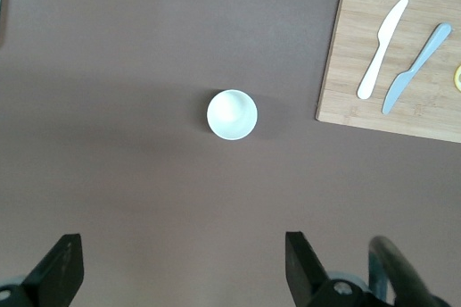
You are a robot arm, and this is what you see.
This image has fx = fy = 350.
Which way and how far, horizontally and vertically, to line the fingers up with the white cup at pixel [233, 111]? Reply in plain English.
=> I'd say 6.1 cm right and 1.2 cm up.
the depth at the white cup at pixel [233, 111]? Reply in plain English.
=> 58.9 cm or so.
